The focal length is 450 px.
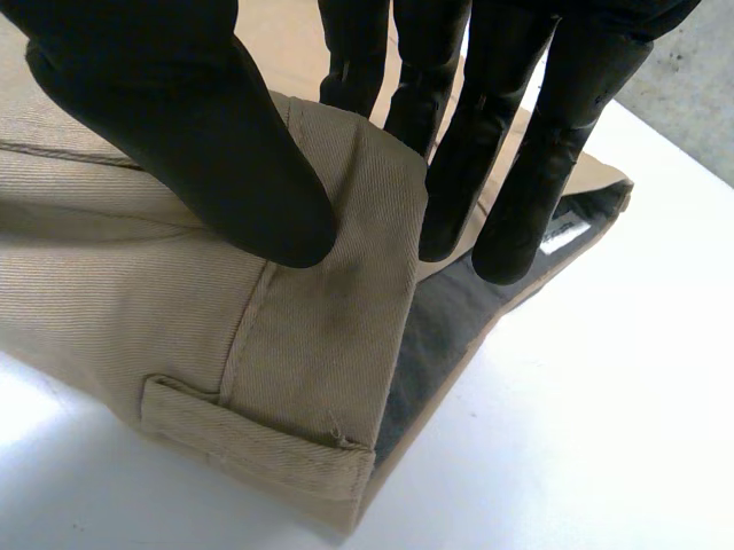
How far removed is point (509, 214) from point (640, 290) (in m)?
0.195

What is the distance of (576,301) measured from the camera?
23.1 centimetres

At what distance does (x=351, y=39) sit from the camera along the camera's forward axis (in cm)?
13.9

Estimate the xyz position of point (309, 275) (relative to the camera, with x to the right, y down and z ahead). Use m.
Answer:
(-0.014, 0.001, 0.116)

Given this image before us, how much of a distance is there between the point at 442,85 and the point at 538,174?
4.6cm

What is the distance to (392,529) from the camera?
0.131m

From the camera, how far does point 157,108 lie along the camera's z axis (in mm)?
62

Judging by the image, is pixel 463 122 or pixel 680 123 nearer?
pixel 463 122

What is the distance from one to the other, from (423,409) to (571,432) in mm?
63

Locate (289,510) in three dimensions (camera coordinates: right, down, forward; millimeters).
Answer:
(-21, 68, 128)

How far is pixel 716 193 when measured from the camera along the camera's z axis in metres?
0.511

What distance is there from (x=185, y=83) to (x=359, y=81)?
0.318 feet

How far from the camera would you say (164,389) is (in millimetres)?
120

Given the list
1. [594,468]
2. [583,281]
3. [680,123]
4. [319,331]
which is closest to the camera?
[319,331]

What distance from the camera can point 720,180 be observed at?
56.5 cm

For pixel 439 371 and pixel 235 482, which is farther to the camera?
pixel 439 371

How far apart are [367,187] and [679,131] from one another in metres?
0.642

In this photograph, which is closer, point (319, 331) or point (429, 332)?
point (319, 331)

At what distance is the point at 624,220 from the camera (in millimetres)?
329

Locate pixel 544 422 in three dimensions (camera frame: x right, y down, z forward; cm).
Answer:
(7.0, 5.8, 17.4)

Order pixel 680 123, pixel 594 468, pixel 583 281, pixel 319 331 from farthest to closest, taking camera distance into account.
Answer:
pixel 680 123
pixel 583 281
pixel 594 468
pixel 319 331

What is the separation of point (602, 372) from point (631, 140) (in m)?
0.443

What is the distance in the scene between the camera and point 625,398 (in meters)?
0.199
